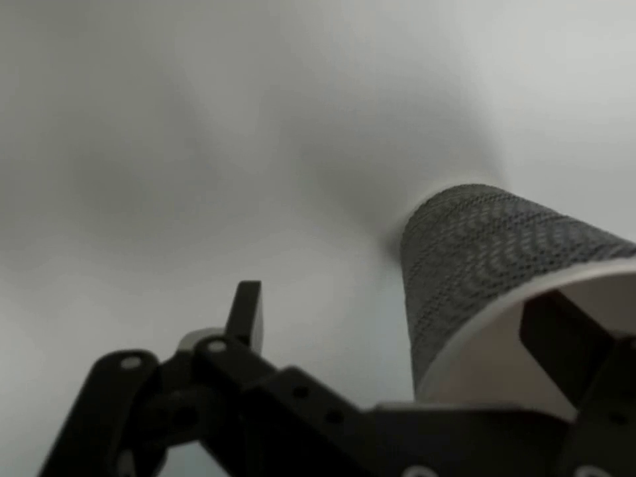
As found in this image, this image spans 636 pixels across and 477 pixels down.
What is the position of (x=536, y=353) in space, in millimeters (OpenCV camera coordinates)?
(68, 36, 153)

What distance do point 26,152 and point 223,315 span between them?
0.126 meters

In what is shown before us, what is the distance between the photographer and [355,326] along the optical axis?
26.2 cm

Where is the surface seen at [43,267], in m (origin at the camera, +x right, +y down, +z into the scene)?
(-0.145, 0.015, 0.252)

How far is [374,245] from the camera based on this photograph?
0.808 feet

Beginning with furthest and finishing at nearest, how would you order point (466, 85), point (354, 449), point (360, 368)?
point (360, 368) → point (466, 85) → point (354, 449)

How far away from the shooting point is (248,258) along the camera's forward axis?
24.9 cm

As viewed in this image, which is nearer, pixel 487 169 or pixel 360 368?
pixel 487 169

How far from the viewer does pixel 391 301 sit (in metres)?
0.257

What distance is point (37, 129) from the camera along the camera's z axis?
228mm

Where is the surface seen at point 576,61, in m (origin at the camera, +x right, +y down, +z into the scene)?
(0.112, -0.077, 0.216)

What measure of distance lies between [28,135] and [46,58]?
0.038 m

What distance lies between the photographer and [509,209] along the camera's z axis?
0.568 feet

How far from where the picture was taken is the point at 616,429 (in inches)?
3.24

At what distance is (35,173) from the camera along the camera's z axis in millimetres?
235

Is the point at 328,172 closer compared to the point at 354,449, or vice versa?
the point at 354,449

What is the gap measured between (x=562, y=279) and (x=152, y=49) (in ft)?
0.622

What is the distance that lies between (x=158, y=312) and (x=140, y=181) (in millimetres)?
72

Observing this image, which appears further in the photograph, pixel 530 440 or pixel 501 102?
pixel 501 102

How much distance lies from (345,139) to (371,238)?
0.169ft

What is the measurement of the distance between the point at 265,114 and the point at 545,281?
0.488ft

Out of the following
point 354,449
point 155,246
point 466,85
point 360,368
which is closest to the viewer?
point 354,449

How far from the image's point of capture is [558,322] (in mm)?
140
